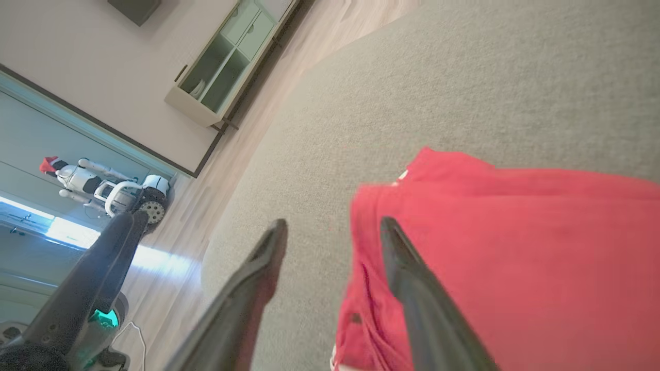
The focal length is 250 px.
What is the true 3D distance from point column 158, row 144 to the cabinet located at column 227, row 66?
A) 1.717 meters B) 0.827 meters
B
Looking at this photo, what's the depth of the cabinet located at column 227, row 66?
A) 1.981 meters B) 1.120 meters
A
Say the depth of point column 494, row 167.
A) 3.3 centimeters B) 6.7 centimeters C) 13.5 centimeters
C
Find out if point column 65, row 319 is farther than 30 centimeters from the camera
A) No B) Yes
A
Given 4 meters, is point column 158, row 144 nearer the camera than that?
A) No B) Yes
B
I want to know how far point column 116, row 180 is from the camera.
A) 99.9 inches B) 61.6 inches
A
